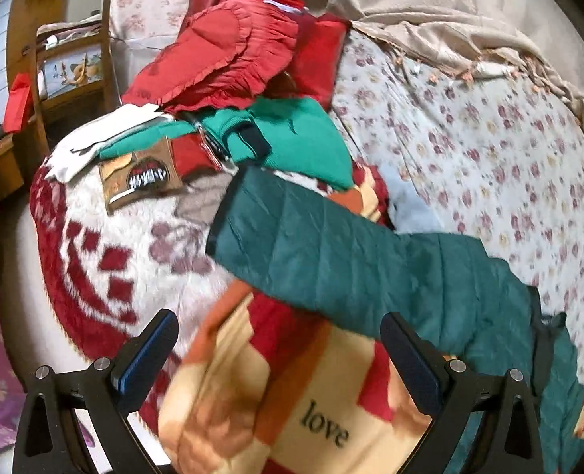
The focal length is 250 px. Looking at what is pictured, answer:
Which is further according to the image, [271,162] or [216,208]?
[271,162]

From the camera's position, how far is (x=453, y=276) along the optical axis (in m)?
0.255

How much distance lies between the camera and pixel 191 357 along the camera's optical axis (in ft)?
0.584

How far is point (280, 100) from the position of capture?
15.85 inches

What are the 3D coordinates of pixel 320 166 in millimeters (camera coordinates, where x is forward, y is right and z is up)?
(351, 42, 104)

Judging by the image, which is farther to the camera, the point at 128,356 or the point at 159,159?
the point at 159,159

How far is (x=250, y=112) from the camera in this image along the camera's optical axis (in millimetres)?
326

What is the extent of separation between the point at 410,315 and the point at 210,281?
22.6cm

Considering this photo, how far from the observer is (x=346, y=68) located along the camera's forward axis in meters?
0.490

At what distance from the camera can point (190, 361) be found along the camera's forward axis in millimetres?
176

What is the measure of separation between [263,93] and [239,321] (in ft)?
1.274

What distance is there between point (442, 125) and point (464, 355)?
46.2 cm

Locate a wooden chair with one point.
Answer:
[70,66]

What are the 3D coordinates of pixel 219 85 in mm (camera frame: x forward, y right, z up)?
(282, -96, 211)

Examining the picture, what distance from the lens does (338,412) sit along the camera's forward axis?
18.8cm

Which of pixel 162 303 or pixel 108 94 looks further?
pixel 108 94

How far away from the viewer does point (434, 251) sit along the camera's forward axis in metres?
0.285

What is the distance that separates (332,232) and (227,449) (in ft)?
0.788
